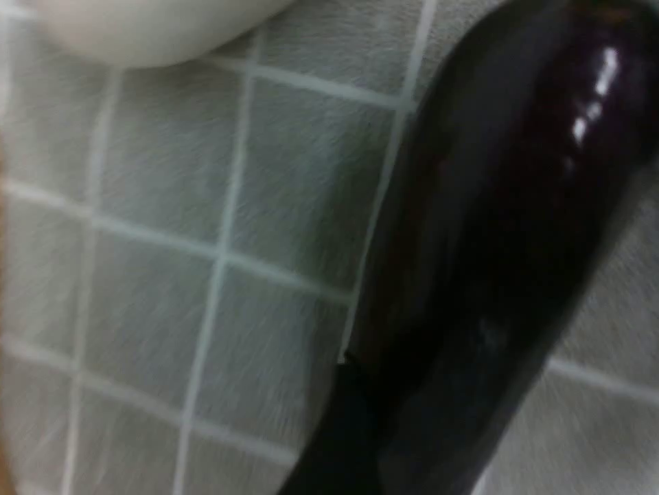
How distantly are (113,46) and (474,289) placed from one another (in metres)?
0.109

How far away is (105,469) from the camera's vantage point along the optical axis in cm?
18.7

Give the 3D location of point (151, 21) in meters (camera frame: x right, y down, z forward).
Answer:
(-0.043, -0.055, 0.150)

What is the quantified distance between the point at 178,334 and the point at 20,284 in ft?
0.183

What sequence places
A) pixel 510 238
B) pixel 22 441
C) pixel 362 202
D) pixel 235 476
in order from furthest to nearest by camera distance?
pixel 22 441
pixel 235 476
pixel 362 202
pixel 510 238

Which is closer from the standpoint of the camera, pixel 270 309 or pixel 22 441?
pixel 270 309

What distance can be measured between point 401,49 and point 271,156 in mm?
40

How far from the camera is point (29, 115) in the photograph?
17.6 centimetres

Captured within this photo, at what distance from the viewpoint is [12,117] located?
178 mm

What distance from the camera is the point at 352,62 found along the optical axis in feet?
0.479

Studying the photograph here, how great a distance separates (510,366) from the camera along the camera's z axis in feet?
0.361

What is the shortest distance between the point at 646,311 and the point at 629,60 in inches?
2.29

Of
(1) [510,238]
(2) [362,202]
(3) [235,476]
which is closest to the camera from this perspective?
(1) [510,238]

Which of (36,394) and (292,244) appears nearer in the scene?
(292,244)

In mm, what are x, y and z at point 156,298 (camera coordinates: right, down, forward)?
(-48, 14, 171)

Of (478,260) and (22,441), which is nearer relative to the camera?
(478,260)

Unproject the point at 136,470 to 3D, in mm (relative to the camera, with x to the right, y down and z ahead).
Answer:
(-58, 67, 183)

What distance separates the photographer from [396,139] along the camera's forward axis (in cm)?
14.4

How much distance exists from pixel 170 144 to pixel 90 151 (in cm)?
2.6

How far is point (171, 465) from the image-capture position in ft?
0.586

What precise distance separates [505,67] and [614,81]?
0.053 ft

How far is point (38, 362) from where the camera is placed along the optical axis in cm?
18.9

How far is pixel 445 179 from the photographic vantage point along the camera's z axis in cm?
10.6
